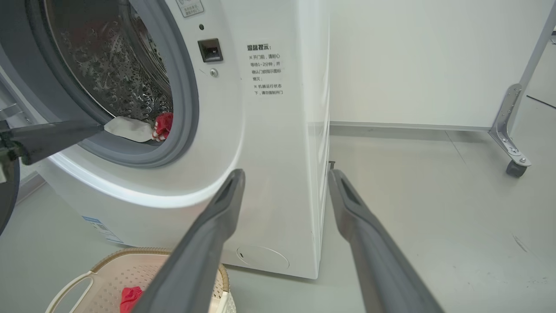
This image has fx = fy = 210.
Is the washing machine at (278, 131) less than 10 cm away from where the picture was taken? No.
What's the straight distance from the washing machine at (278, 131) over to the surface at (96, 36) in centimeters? Approx. 54.5 cm.
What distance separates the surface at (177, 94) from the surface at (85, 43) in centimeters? Approx. 37.4 cm.
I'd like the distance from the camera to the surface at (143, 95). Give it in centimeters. Approx. 56.4 cm.
